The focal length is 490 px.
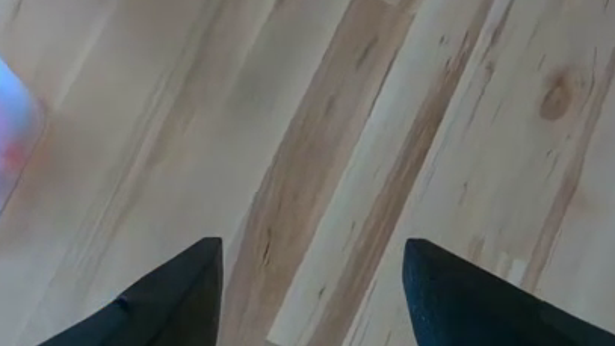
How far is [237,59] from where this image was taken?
307 mm

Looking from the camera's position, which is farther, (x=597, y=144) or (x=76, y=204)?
(x=597, y=144)

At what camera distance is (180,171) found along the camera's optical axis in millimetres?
293

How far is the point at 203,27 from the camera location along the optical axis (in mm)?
308

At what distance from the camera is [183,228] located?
0.29 meters

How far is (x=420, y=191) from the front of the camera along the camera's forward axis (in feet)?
1.02

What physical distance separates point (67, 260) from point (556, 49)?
1.114 feet

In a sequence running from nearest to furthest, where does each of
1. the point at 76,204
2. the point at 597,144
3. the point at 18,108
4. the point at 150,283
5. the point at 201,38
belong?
the point at 150,283, the point at 18,108, the point at 76,204, the point at 201,38, the point at 597,144

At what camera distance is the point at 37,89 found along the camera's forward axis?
29.2cm

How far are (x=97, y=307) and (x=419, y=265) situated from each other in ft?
0.78

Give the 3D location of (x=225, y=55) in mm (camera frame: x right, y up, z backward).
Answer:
(-52, 74, -307)

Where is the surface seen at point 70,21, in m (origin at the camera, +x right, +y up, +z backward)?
(-0.150, 0.095, -0.299)

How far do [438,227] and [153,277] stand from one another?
252 millimetres

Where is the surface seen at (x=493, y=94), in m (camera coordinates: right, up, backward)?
(0.120, 0.051, -0.326)

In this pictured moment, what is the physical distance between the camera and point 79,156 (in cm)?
28.9

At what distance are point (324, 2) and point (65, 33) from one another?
165mm

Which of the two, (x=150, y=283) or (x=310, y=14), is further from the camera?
(x=310, y=14)

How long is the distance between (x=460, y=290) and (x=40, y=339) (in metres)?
0.27

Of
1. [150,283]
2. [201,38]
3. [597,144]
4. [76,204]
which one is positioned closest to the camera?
[150,283]

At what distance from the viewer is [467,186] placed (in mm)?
315

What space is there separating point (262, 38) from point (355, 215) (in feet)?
0.41

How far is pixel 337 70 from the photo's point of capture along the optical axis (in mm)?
315
